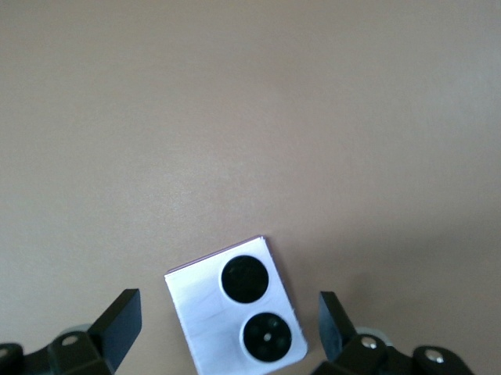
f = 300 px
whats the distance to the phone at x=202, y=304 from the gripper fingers 0.051 meters
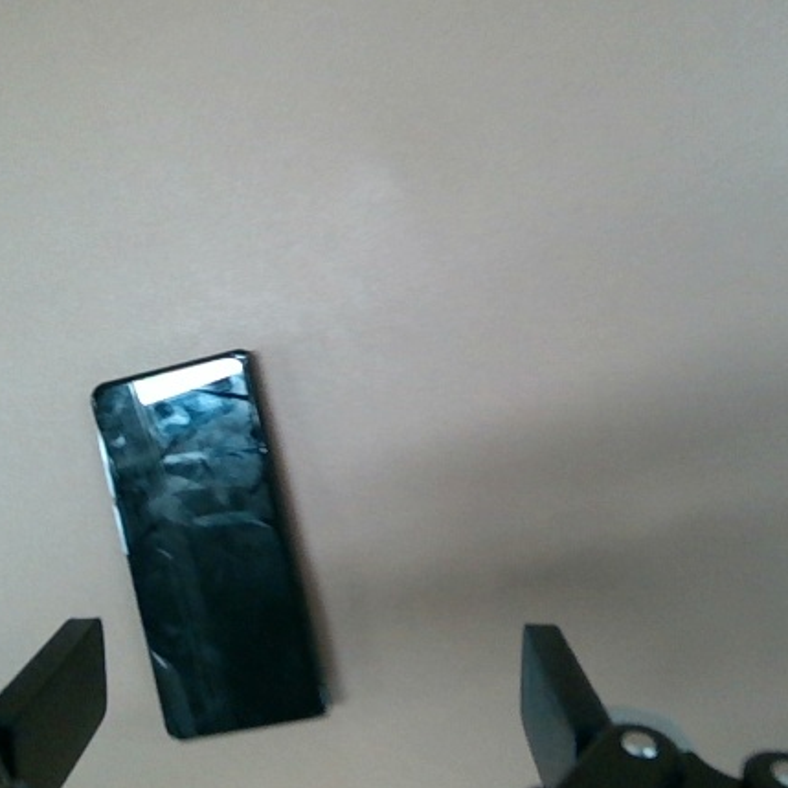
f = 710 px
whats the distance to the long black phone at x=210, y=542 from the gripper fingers 0.150 meters
